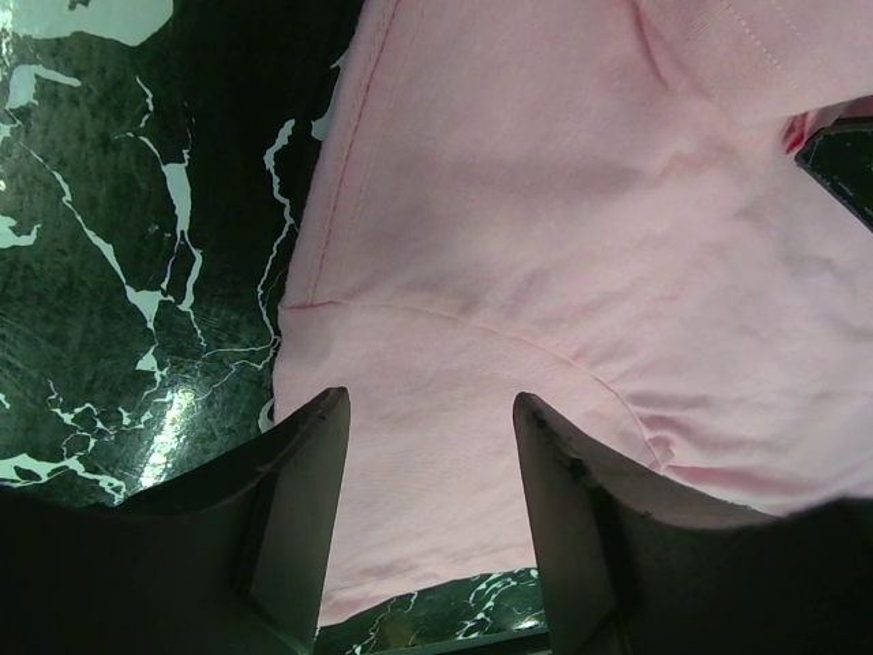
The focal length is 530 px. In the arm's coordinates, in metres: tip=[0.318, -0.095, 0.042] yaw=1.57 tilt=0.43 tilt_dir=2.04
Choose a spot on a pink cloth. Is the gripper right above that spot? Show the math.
Pink cloth: at (562, 208)
Where the gripper would land: (397, 337)
Offset right in the image ≈ 0.055 m
Offset up in the image ≈ 0.036 m
Image right, in the arm's axes = (cos(yaw), sin(yaw)) = (cos(1.57), sin(1.57)) = (0.001, 1.000)
Image up, in the arm's axes = (-sin(yaw), cos(yaw)) = (-1.000, 0.001)
Move = offset right * image right + offset up * image up = 0.055 * (0.001, 1.000) + 0.036 * (-1.000, 0.001) = (-0.036, 0.055) m
New position = tip + move = (0.318, -0.095) + (-0.036, 0.055) = (0.282, -0.040) m
Length of the move = sqrt((-0.036)^2 + 0.055^2) = 0.066 m
Lined up (within 0.02 m)? 0.066 >= 0.02, so no
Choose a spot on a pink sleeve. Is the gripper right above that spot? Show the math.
Pink sleeve: at (768, 57)
Where the gripper would land: (397, 337)
Offset right in the image ≈ 0.098 m
Offset up in the image ≈ 0.080 m
Image right, in the arm's axes = (cos(yaw), sin(yaw)) = (cos(1.57), sin(1.57)) = (0.001, 1.000)
Image up, in the arm's axes = (-sin(yaw), cos(yaw)) = (-1.000, 0.001)
Move = offset right * image right + offset up * image up = 0.098 * (0.001, 1.000) + 0.080 * (-1.000, 0.001) = (-0.080, 0.098) m
New position = tip + move = (0.318, -0.095) + (-0.080, 0.098) = (0.238, 0.003) m
Length of the move = sqrt((-0.080)^2 + 0.098^2) = 0.127 m
Lined up (within 0.02 m)? 0.127 >= 0.02, so no
